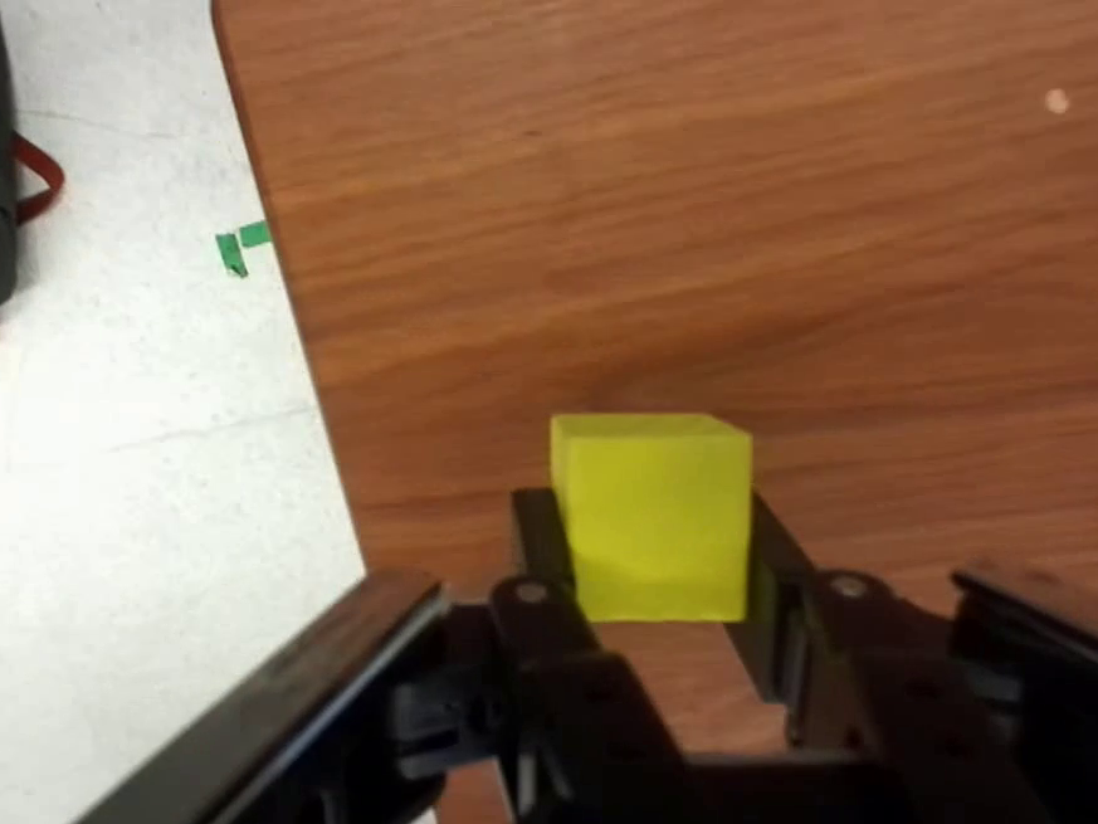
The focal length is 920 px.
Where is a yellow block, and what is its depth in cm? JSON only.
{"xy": [652, 469], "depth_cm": 15.1}
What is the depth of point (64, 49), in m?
1.014
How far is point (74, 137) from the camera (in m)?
1.046
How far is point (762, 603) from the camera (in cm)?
14.4
